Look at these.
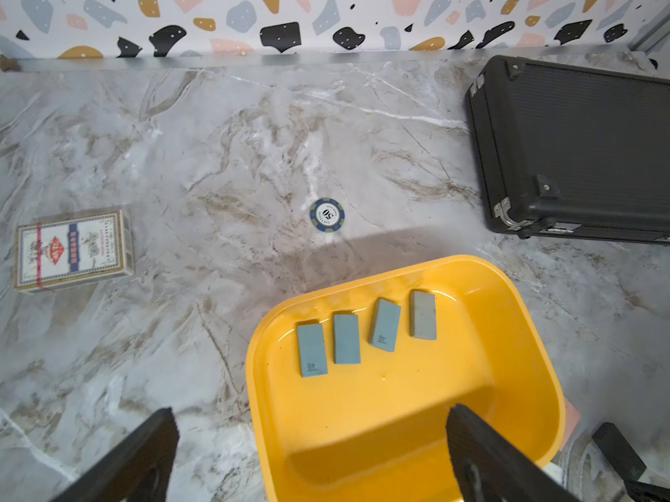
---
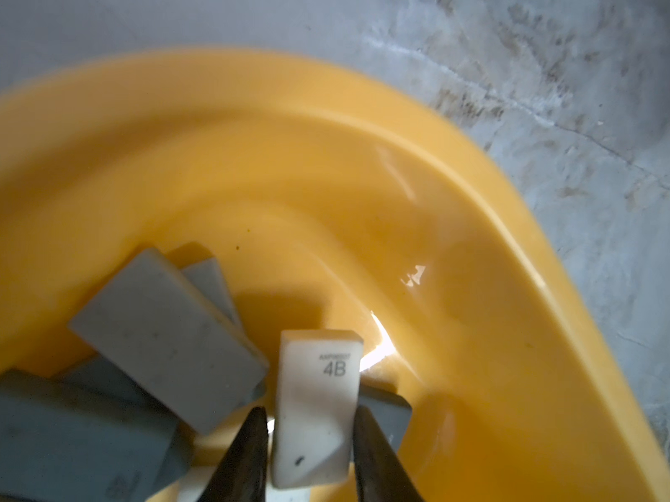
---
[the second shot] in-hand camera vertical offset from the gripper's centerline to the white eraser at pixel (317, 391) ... 18 millimeters up
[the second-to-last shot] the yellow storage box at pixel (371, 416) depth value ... 264 millimeters
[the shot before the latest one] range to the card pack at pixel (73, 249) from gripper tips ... 281 millimeters
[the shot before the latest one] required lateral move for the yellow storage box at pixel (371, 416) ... right
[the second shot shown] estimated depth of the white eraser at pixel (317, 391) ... 83 millimeters
